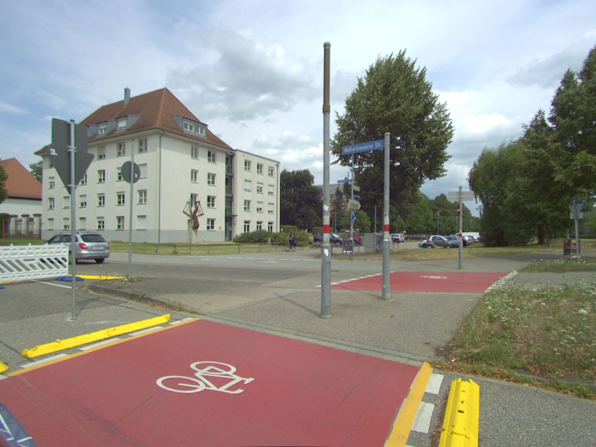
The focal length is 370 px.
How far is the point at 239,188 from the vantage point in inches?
1963

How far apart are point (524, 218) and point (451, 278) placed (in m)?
24.6

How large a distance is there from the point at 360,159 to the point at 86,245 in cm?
1602

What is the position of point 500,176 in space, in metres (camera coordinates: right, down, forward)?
(19.61, -4.41, 36.52)

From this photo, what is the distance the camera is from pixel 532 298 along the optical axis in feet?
25.4

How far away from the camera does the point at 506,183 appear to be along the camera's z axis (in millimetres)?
36317

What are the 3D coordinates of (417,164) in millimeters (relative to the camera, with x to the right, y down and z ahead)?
(6739, -3230, 21244)

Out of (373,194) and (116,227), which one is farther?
(116,227)

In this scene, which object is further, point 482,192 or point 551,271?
point 482,192

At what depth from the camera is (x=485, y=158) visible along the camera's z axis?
126 ft

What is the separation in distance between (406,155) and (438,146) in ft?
5.68

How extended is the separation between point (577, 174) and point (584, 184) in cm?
436

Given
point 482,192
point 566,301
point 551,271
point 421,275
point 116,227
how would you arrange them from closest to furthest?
point 566,301
point 421,275
point 551,271
point 482,192
point 116,227

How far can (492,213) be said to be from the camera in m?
40.1

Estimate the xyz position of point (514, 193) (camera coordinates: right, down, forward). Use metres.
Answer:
(18.92, -2.56, 33.03)

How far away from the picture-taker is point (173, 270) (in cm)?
1469

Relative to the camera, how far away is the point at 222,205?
46952mm

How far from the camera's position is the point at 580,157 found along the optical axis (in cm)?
1770

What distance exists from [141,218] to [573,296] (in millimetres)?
39003

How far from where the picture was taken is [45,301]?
764 cm

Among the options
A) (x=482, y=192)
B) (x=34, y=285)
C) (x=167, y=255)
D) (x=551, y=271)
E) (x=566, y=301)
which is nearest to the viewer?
(x=566, y=301)

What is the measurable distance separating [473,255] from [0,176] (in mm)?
42202

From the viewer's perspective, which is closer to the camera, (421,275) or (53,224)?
(421,275)
